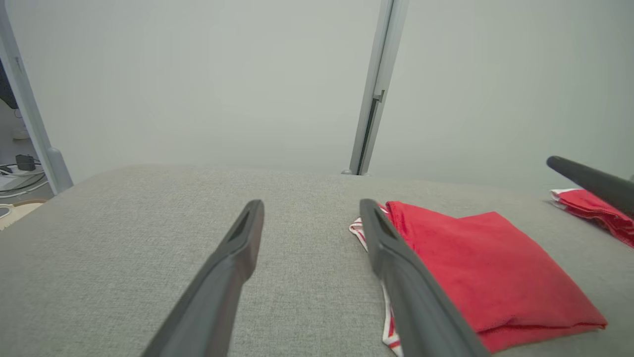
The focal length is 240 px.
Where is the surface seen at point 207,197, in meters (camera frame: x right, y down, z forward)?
(-0.158, 0.011, 0.349)

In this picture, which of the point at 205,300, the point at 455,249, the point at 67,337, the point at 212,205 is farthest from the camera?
the point at 212,205

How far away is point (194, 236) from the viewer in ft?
0.896

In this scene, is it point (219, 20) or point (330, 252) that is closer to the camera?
point (330, 252)

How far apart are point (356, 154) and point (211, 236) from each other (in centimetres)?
60.7

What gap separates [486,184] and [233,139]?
0.861m

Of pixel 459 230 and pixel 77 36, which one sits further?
pixel 77 36

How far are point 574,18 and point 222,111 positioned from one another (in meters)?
0.992

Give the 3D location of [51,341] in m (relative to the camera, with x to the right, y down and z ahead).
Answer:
(-0.195, 0.112, 0.165)

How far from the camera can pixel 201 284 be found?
6.4 centimetres

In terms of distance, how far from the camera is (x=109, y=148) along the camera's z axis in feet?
2.481

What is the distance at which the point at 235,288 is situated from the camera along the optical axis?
2.75 inches

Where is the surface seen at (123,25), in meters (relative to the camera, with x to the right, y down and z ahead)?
(-0.496, -0.422, 0.595)

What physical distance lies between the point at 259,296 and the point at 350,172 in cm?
65.3

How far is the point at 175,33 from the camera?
611 mm

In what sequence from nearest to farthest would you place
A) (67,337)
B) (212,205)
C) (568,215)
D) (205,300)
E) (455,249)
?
1. (205,300)
2. (67,337)
3. (455,249)
4. (212,205)
5. (568,215)

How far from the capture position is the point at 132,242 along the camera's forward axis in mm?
257

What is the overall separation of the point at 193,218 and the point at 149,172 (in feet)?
0.625

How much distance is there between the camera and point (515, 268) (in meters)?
0.227

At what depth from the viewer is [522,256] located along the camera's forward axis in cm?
23.6

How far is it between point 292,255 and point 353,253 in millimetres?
68

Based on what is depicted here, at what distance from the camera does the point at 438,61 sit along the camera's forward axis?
651mm

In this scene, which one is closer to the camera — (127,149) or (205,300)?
(205,300)
